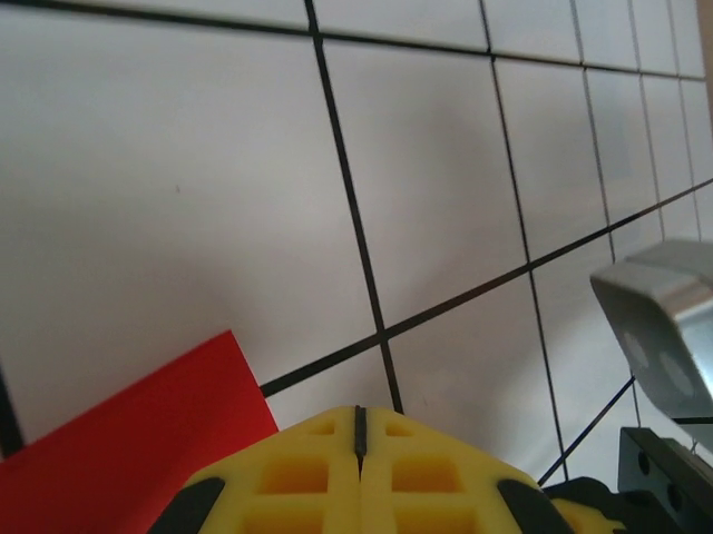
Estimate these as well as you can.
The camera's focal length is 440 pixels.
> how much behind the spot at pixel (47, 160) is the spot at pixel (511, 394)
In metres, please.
0.104
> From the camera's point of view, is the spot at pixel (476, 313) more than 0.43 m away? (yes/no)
No.
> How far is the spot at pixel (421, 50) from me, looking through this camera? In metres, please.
0.171
